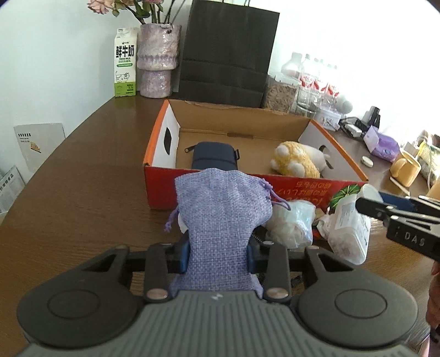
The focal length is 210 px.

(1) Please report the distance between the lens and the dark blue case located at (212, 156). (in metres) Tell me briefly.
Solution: Around 0.314 metres.
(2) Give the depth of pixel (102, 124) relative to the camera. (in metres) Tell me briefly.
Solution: Looks like 0.424 metres.
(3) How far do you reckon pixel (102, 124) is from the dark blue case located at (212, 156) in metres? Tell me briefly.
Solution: About 0.307 metres.
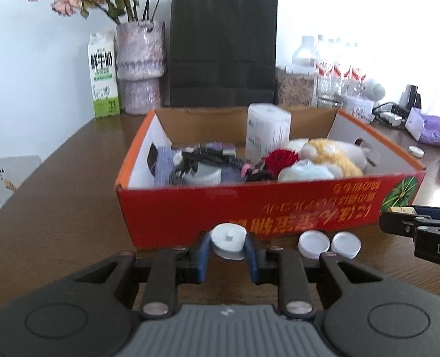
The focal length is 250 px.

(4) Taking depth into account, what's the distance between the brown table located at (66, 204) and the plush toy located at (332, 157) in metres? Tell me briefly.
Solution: Estimated: 0.342 metres.
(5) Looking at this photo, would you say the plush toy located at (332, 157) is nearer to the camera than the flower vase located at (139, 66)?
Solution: Yes
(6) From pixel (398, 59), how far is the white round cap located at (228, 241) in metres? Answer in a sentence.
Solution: They're about 0.879 metres apart.
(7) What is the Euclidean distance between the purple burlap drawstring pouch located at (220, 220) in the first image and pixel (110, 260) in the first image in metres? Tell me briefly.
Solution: Just about 0.073 metres.
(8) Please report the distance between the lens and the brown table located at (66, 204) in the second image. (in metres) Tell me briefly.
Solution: Maybe 0.278 metres.
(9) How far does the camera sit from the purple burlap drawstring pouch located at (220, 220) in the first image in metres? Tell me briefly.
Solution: 0.131 metres or so.
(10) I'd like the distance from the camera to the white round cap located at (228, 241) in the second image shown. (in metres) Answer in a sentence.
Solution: I'd say 0.139 metres.
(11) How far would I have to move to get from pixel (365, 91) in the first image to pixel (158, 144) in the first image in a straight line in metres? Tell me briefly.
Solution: Estimated: 0.863 metres.
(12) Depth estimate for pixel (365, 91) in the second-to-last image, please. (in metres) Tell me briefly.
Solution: About 0.632 metres.
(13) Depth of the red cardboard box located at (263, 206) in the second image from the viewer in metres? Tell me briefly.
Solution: 0.199 metres or so.
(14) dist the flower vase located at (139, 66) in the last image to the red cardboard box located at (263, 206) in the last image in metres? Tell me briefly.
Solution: Roughly 0.491 metres in a straight line.
